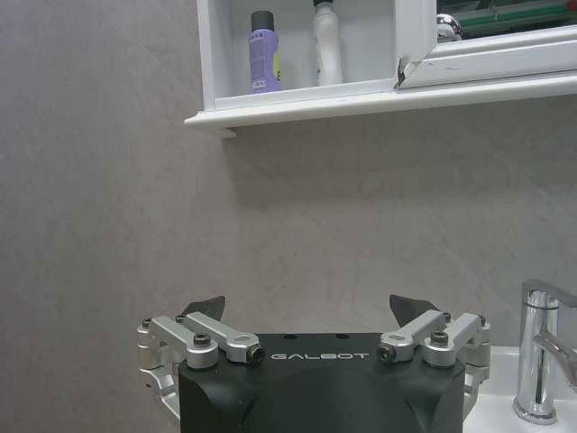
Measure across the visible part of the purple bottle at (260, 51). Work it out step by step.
True size ≈ 3.9 cm
Endpoints: (250, 52), (277, 51)
Size in the image = √((277 − 250)² + (52 − 51)²) = 27 px
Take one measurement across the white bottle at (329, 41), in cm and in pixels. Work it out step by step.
True size ≈ 3.3 cm
Endpoints: (317, 43), (339, 41)
Size in the image = √((339 − 317)² + (43 − 41)²) = 22 px
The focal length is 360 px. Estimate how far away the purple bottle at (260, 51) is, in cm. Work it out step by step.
Distance = focal length × true size / size in the image = 360 × 3.9 / 27 = 52.0 cm
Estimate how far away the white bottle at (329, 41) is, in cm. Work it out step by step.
Distance = focal length × true size / size in the image = 360 × 3.3 / 22 = 54.0 cm
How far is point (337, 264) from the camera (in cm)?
59.3
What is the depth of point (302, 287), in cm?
61.0
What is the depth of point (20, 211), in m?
0.712
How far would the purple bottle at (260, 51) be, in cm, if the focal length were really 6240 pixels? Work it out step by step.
Distance = focal length × true size / size in the image = 6240 × 3.9 / 27 = 901.3 cm
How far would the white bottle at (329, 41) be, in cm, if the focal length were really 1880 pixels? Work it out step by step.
Distance = focal length × true size / size in the image = 1880 × 3.3 / 22 = 282.0 cm
